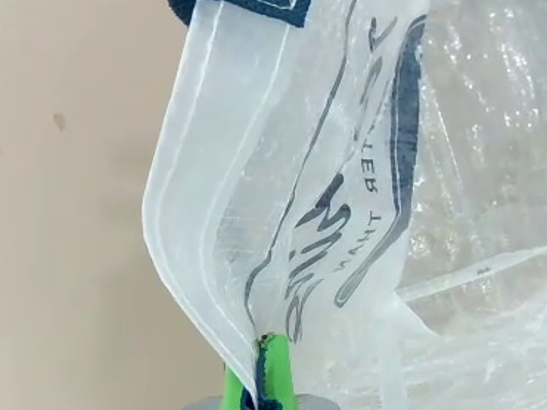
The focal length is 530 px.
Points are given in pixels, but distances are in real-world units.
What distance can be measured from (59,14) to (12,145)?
0.100 meters

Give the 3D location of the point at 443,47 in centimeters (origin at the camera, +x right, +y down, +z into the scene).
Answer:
(11.4, -10.6, 33.7)

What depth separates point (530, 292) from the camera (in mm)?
352

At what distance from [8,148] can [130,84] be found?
0.102 meters

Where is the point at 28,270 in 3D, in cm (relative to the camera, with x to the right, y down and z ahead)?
(-17.8, 4.6, 35.9)

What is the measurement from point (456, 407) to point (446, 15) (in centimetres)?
26.5

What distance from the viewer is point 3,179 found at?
354 millimetres

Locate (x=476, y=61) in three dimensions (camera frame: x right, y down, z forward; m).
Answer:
(0.139, -0.099, 0.340)

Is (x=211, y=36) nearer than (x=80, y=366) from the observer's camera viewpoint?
Yes

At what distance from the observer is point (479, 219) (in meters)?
0.345

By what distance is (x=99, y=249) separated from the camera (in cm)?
35.7

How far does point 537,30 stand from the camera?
0.340 m

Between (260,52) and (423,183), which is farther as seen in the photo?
(423,183)

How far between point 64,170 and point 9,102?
0.067 metres

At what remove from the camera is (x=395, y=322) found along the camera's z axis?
341 mm

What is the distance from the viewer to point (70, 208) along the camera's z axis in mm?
355

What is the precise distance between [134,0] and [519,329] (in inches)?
14.01

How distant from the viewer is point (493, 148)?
13.52 inches

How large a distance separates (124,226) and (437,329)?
225 millimetres

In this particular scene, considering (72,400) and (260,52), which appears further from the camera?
(72,400)

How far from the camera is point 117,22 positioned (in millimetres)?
344
